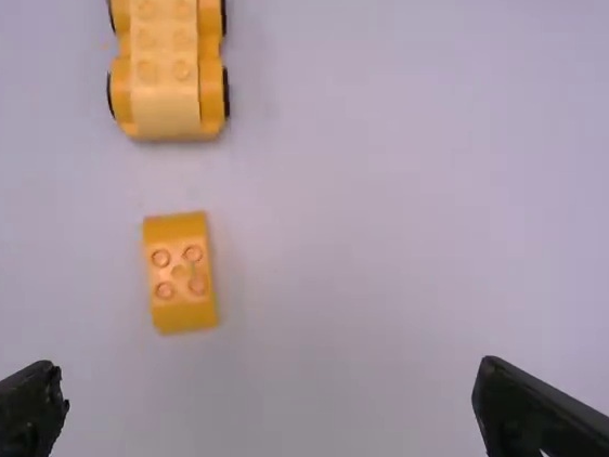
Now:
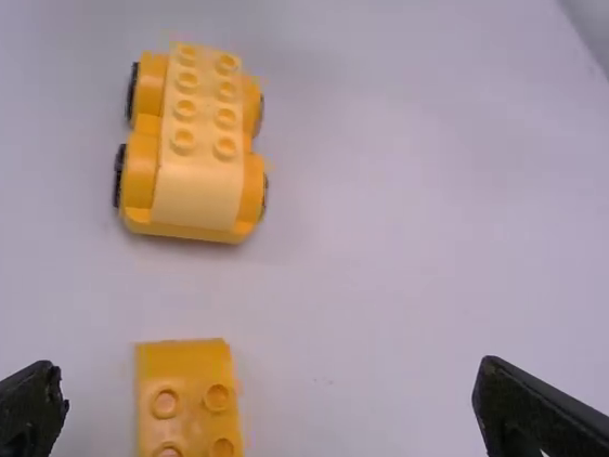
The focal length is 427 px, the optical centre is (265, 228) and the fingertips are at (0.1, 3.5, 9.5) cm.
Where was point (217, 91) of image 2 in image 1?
[172, 10]
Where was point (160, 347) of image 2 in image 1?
[156, 222]
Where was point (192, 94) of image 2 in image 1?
[151, 20]
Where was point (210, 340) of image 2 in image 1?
[193, 214]
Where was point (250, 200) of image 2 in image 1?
[212, 102]
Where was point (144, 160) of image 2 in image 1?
[122, 86]
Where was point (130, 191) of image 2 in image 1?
[118, 110]
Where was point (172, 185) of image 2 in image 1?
[144, 106]
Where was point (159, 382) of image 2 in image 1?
[156, 245]
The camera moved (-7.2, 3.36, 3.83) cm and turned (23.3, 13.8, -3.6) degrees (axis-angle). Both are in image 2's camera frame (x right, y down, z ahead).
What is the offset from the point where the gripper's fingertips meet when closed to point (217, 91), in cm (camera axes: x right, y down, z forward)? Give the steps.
Same point in image 1: (172, 10)
Lens distortion: small
With the camera's turn undone = (172, 10) rotated by (-23.3, -13.8, 3.6) degrees = (82, 184)
Parallax in x = 82 - 217 = -135 px
Pixels from centre = 82 - 265 = -183 px
Depth = (focal length × move right - pixels from centre × move ahead) / parallax = (427 × (-7.2) - (-183) × 3.83) / (-135) = (-3074.4 - (-700.89)) / (-135) = -2373.51 / (-135) = 17.6 cm
Right of the camera = (x - centre x) × depth / focal length = (217 - 265) × 17.6 / 427 = -2.0 cm
Down from the camera = (y - centre y) × depth / focal length = (91 - 228) × 17.6 / 427 = -5.6 cm
From the fingertips = (right, down, depth) - fingertips = (-2.0, -5.6, 17.6) - (0.1, 3.5, 9.5) = (-2.1, -9.1, 8.1) cm
Between the fingers? no
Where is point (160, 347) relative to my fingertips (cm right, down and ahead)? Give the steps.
Same point in image 1: (156, 222)
Lens distortion: small
With the camera's turn undone = (156, 222) rotated by (-23.3, -13.8, 3.6) degrees = (15, 403)
Parallax in x = 15 - 160 = -145 px
Pixels from centre = 15 - 265 = -250 px
Depth = (focal length × move right - pixels from centre × move ahead) / parallax = (427 × (-7.2) - (-250) × 3.83) / (-145) = (-3074.4 - (-957.5)) / (-145) = -2116.9 / (-145) = 14.6 cm
Right of the camera = (x - centre x) × depth / focal length = (160 - 265) × 14.6 / 427 = -3.6 cm
Down from the camera = (y - centre y) × depth / focal length = (347 - 228) × 14.6 / 427 = 4.1 cm
From the fingertips = (right, down, depth) - fingertips = (-3.6, 4.1, 14.6) - (0.1, 3.5, 9.5) = (-3.7, 0.6, 5.1) cm
Between the fingers? no
